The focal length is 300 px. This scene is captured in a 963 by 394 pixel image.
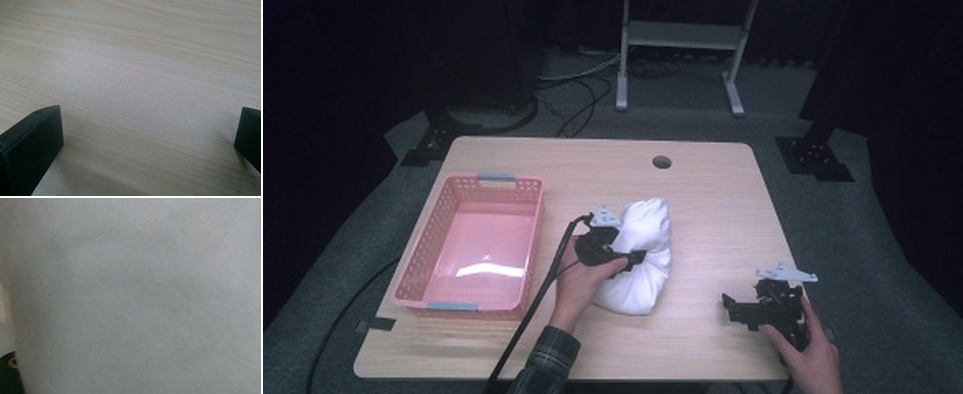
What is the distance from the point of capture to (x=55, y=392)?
0.058m

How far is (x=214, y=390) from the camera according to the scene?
0.181ft

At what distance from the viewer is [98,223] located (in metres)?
0.053

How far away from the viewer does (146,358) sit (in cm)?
5.4

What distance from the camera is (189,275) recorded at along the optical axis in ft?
0.175

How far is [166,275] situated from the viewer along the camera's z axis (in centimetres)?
5.3

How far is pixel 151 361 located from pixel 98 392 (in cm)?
1.1

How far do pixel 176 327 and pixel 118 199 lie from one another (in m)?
0.025

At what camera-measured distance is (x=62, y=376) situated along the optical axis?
57 millimetres

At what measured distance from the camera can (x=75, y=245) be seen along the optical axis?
53 millimetres

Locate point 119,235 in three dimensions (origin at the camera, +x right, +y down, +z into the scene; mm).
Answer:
(-2, -11, 53)

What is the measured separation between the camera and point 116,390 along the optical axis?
0.055 m

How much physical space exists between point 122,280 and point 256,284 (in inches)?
0.98

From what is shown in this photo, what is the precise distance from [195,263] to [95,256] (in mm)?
18

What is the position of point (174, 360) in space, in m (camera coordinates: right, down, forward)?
(0.008, 0.012, 0.054)

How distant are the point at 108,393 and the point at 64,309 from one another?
0.018 m

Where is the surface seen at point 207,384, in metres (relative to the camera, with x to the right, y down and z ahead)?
(0.014, 0.016, 0.055)
